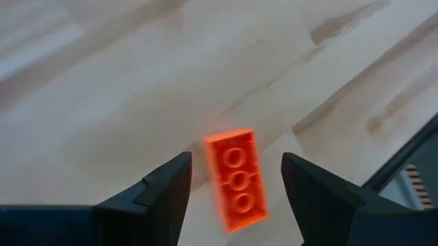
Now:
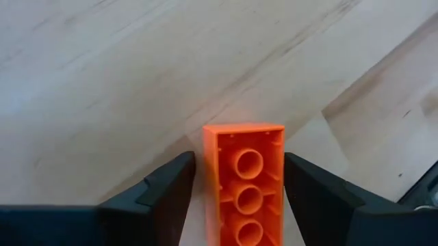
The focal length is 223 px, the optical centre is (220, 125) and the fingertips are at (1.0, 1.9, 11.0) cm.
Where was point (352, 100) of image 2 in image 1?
[315, 121]
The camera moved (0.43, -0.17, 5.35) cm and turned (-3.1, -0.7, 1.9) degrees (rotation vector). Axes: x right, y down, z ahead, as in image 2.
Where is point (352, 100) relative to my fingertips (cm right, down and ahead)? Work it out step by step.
In image 1: (315, 121)
Lens distortion: small
Without the rotation = (315, 121) rotated by (3.1, 0.7, -1.9) degrees = (318, 106)
Disparity in x = 318 - 352 = -34 px
Pixels from centre = 318 - 220 = 98 px
Depth = (focal length · move right - pixels from centre · move ahead) / disparity = (223 · 0.43 - 98 · 5.35) / (-34) = (95.89 - 524.3) / (-34) = -428.41 / (-34) = 12.6 cm
Right of the camera = (x - centre x) · depth / focal length = (352 - 220) · 12.6 / 223 = 7.5 cm
Down from the camera = (y - centre y) · depth / focal length = (100 - 125) · 12.6 / 223 = -1.4 cm
Offset = (right, down, depth) - fingertips = (7.5, -1.4, 12.6) - (1.0, 1.9, 11.0) = (6.5, -3.3, 1.6) cm
Between the fingers? no
